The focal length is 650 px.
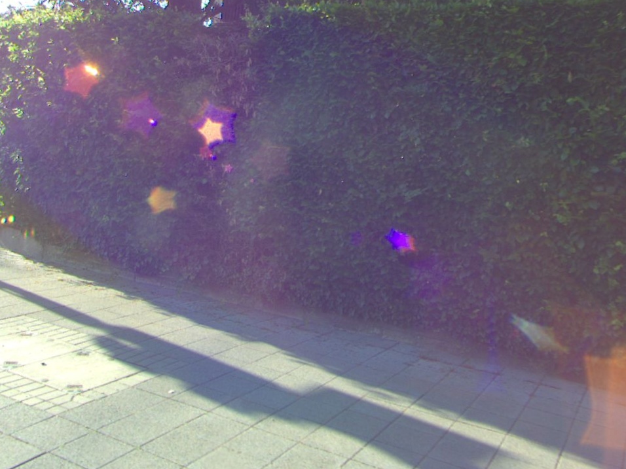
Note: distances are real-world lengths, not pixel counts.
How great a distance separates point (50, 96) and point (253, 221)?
2.94 meters

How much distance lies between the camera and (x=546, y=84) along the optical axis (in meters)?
4.94

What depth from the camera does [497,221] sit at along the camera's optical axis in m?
5.15

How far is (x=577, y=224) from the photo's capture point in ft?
16.3

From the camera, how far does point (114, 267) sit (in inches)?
289

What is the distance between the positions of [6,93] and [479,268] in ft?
19.6

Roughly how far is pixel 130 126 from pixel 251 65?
161cm

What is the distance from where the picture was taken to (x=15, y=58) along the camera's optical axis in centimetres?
743

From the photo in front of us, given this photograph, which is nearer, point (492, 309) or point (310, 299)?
point (492, 309)

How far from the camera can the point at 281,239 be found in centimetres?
619

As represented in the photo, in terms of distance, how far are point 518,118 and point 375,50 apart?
4.37 ft

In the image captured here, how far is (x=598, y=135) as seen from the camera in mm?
4818

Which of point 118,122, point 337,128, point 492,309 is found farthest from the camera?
point 118,122

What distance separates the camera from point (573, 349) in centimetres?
513

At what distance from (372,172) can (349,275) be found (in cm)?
94

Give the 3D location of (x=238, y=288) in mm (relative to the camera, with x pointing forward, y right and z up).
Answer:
(6569, -768, -531)

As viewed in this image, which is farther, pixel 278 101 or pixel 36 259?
pixel 36 259

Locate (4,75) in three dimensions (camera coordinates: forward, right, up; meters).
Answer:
(7.60, -3.77, 1.87)

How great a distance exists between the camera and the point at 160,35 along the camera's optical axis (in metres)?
6.49

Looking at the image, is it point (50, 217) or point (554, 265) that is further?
point (50, 217)

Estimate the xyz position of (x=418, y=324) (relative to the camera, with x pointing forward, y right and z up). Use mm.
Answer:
(5734, 903, -748)

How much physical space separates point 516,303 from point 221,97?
332 cm

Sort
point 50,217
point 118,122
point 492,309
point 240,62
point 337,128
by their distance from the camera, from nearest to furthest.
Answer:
point 492,309 < point 337,128 < point 240,62 < point 118,122 < point 50,217
